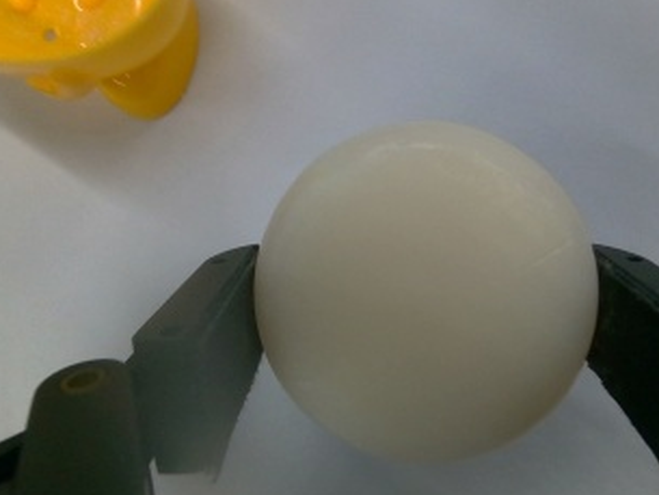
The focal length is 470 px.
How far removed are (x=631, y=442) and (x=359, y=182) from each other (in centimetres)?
12.2

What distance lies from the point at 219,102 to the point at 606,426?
0.527 ft

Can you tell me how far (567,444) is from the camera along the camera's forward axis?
134 mm

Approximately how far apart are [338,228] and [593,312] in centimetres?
4.5

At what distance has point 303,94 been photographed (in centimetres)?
15.7

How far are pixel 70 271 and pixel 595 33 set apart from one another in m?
0.19

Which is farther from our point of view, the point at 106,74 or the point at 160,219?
the point at 160,219

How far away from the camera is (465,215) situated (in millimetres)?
72

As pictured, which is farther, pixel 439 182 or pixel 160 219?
pixel 160 219

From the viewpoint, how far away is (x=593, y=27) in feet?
0.46

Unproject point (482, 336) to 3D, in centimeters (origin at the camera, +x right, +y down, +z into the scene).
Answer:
(2.4, 1.4, 7.1)

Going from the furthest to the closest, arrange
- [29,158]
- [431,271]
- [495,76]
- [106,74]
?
[29,158], [495,76], [106,74], [431,271]

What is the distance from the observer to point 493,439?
0.247 ft

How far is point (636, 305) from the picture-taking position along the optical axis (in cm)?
7.1

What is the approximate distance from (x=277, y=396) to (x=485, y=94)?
11.7 cm

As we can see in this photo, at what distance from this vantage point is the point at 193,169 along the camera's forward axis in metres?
0.16

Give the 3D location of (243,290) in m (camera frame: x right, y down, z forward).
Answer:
(-0.015, 0.008, 0.085)

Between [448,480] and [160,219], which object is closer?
[448,480]

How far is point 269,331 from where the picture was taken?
8.4cm

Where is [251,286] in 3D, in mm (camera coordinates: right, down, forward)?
(-14, 7, 89)

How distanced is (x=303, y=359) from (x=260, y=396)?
8.1 centimetres

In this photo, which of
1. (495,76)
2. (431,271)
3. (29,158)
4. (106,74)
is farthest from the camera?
(29,158)

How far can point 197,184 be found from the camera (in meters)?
0.16
